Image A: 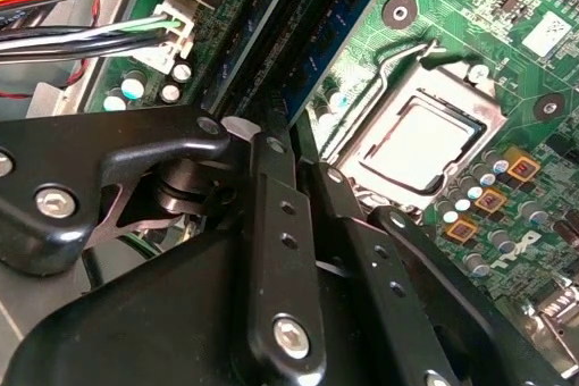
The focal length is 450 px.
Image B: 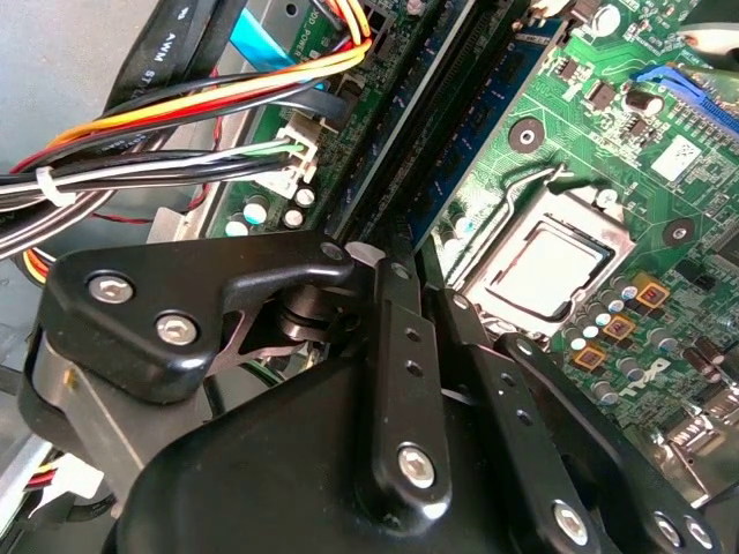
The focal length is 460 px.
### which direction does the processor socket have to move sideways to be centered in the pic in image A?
left

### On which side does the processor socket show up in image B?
right

